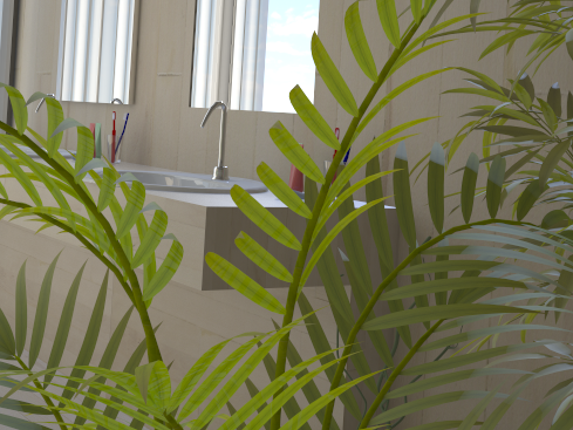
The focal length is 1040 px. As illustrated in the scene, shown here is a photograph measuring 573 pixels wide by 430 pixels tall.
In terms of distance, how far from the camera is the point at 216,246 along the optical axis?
220 cm

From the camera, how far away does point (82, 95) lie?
3.89m

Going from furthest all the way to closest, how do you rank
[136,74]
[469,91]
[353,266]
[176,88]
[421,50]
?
[136,74] → [176,88] → [469,91] → [353,266] → [421,50]

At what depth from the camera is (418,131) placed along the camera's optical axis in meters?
2.43

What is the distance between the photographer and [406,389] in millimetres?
1003

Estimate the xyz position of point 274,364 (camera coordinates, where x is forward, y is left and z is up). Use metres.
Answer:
(1.03, 0.01, -0.14)

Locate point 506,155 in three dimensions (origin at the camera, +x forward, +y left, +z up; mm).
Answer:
(1143, -234, 66)

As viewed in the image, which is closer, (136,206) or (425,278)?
(136,206)

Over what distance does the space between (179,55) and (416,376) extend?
4.80ft

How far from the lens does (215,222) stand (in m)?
2.19

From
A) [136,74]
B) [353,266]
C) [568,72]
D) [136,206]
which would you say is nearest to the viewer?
[136,206]

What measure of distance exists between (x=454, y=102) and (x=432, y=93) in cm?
7

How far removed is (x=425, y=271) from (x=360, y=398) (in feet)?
5.17

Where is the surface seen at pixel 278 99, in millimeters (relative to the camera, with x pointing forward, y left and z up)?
(2888, 22, 322)

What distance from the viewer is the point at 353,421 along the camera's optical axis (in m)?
2.47

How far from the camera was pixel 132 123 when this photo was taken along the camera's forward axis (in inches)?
142

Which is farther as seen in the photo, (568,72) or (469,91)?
(568,72)

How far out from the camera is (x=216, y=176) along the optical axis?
2838 millimetres

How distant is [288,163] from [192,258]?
2.29 feet

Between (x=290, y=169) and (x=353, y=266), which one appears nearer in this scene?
(x=353, y=266)

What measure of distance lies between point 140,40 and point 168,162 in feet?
1.58

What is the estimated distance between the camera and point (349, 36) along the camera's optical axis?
2.30 feet

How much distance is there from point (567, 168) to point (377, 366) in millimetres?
681
